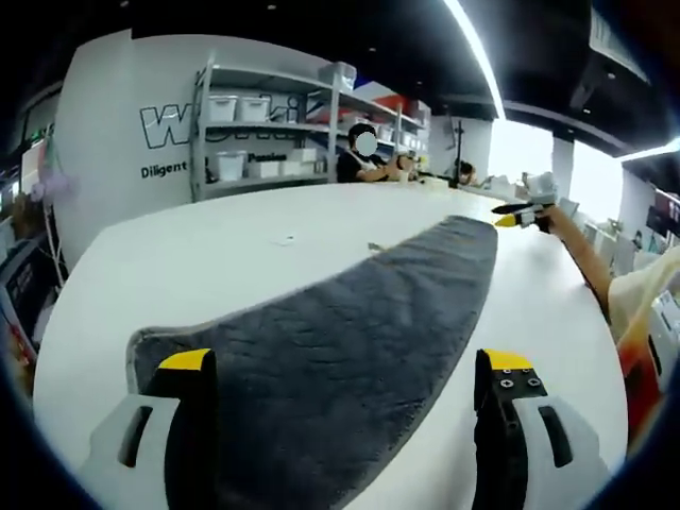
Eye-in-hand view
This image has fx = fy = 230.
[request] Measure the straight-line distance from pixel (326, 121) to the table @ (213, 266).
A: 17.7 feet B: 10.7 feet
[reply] B
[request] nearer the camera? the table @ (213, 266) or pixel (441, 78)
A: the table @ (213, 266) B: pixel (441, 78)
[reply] A
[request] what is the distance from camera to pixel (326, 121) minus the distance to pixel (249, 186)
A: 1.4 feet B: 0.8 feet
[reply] A
